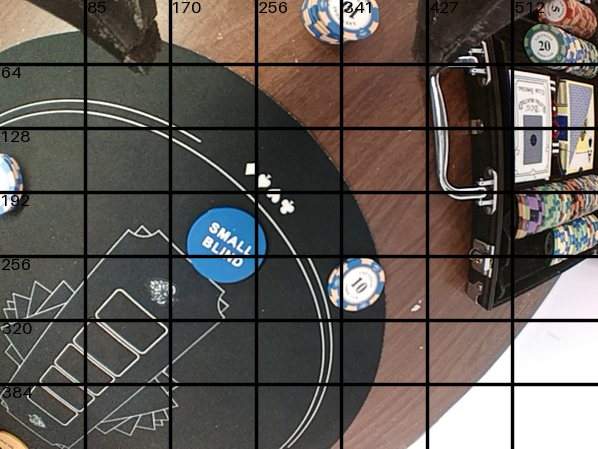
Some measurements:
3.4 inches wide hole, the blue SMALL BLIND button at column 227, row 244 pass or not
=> Yes
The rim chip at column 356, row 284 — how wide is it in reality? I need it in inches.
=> 1.7
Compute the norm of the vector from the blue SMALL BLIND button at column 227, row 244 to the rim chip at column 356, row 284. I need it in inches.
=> 3.6
